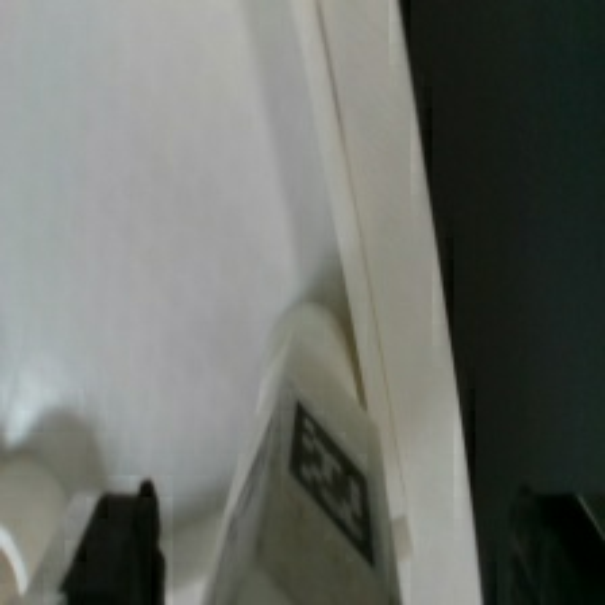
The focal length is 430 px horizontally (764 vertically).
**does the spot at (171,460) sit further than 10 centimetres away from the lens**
Yep

